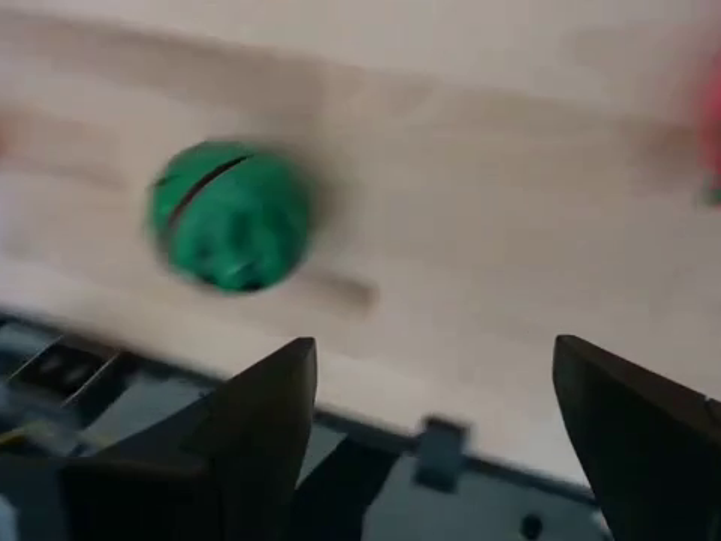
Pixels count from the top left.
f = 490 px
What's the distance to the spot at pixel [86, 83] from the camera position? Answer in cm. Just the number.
22.6
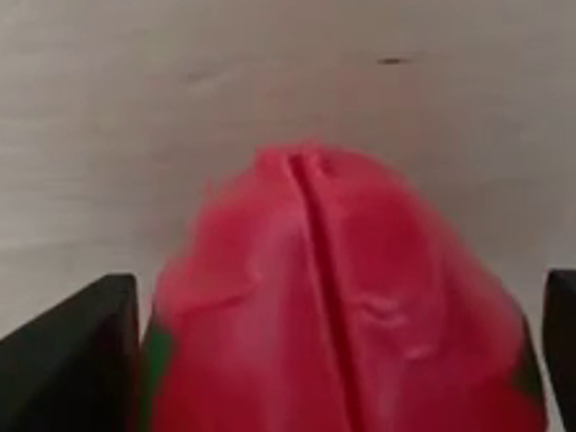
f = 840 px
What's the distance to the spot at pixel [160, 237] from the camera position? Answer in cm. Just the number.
11.8
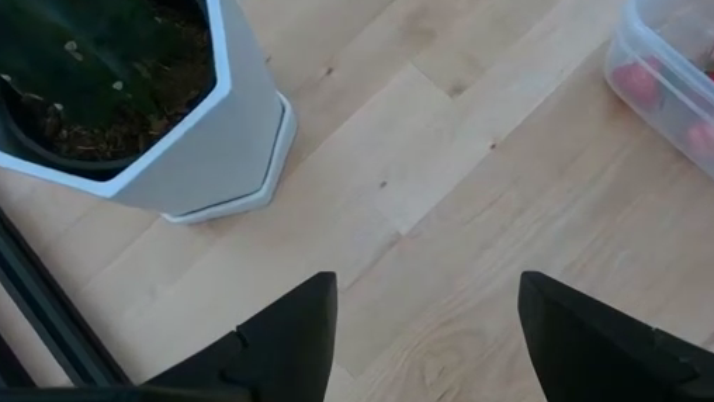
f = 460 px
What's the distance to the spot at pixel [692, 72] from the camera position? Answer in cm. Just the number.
23.2
